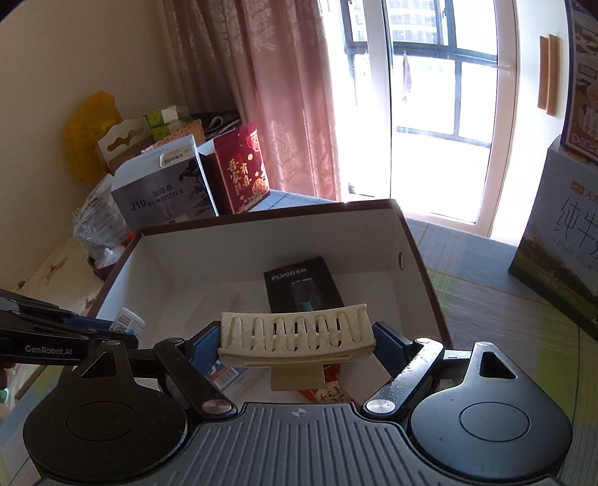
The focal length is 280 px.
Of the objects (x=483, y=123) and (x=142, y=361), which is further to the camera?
(x=483, y=123)

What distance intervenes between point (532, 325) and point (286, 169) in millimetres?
1448

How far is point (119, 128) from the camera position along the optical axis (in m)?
1.090

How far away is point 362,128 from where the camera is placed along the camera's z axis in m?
1.365

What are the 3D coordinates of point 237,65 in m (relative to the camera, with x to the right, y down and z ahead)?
(-0.316, -0.992, 1.169)

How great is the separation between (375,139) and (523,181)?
837 mm

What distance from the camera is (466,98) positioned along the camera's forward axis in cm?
99.9

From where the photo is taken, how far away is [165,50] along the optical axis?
1361 millimetres

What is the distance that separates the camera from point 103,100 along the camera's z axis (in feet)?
3.362

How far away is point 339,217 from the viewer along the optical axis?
0.319 meters

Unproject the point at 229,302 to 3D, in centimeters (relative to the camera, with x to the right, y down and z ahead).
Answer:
(-9.4, 6.0, 36.9)

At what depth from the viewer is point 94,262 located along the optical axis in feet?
3.021

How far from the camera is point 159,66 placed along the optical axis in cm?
138.8

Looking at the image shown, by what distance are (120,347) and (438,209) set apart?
1.702 metres

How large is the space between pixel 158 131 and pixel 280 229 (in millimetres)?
1209

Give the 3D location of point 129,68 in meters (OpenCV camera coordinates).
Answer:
(-1.057, -1.188, 1.200)

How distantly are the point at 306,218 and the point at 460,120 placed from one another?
1275 millimetres

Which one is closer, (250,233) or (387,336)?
(387,336)

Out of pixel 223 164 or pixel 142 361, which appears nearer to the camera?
pixel 142 361

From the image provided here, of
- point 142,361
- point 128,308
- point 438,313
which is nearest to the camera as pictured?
point 142,361

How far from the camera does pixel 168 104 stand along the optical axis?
156.8cm

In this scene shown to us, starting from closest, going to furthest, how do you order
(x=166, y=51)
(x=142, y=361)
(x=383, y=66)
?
1. (x=142, y=361)
2. (x=383, y=66)
3. (x=166, y=51)

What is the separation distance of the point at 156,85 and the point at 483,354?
206.5cm
